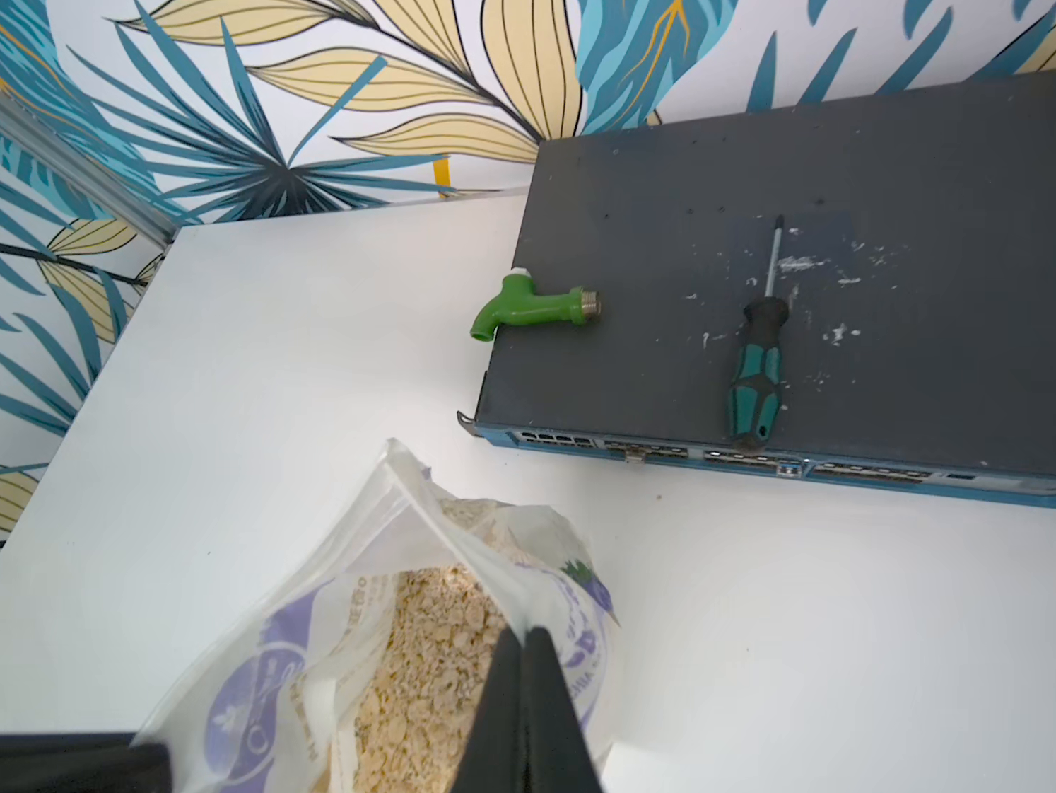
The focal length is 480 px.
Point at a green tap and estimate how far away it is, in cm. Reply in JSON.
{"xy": [516, 308], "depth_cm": 38.1}
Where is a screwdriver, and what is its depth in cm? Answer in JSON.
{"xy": [752, 402], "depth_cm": 28.4}
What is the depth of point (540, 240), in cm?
42.6
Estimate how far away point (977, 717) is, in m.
0.253
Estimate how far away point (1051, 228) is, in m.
0.297
